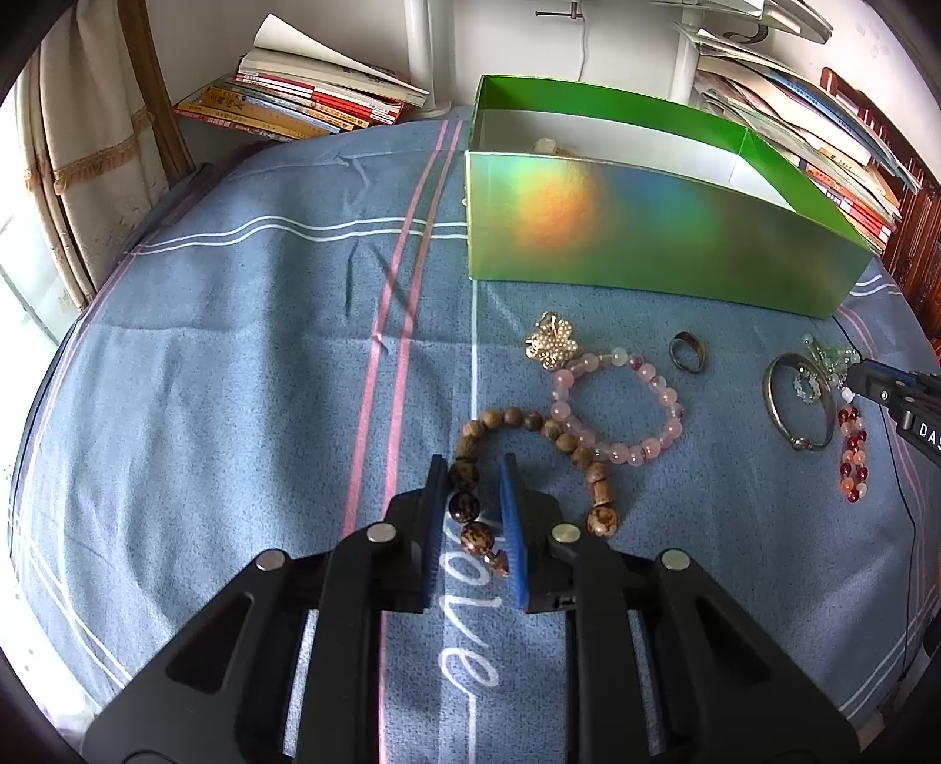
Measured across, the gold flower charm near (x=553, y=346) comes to 1.9 cm.
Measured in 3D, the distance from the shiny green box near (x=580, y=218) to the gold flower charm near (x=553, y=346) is 6.0 cm.
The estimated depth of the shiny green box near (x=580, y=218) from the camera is 14.6 cm.
